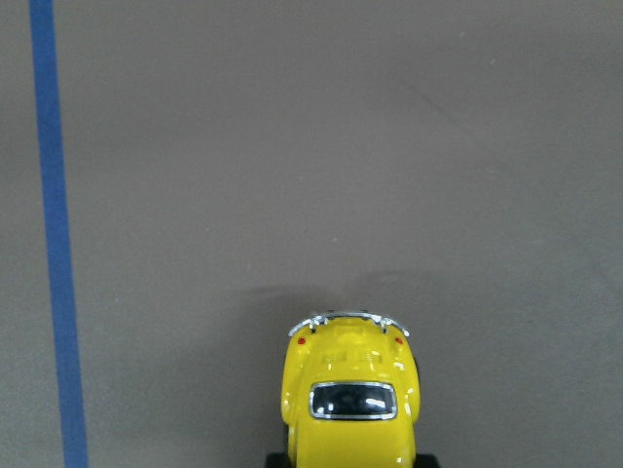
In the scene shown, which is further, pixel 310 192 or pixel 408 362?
pixel 310 192

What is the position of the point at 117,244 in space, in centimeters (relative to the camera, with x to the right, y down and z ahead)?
(-8.5, 0.5, 19.6)

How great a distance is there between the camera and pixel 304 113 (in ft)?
0.641

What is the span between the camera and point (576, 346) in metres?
0.189

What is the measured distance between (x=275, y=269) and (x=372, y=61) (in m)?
0.099

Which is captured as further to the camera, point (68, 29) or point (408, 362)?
point (68, 29)

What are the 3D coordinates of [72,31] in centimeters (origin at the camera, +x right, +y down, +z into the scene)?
(-10.7, -8.9, 19.9)

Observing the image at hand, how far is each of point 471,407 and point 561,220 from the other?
0.088m

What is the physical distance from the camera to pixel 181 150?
0.197 m

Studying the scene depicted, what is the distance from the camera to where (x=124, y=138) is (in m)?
0.198

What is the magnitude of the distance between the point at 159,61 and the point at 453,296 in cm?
16.4

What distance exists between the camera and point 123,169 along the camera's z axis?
0.197 metres

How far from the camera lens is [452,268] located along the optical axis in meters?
0.192

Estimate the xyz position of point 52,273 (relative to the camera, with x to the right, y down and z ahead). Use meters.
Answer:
(-0.114, 0.018, 0.197)

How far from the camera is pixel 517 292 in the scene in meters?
0.190

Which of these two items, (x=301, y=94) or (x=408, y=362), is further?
(x=301, y=94)

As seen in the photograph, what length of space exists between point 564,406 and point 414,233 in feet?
0.314

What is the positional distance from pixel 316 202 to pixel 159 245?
7.1cm

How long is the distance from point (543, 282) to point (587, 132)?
0.219 feet

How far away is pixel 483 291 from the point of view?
0.191 m

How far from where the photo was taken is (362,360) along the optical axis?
0.472 ft
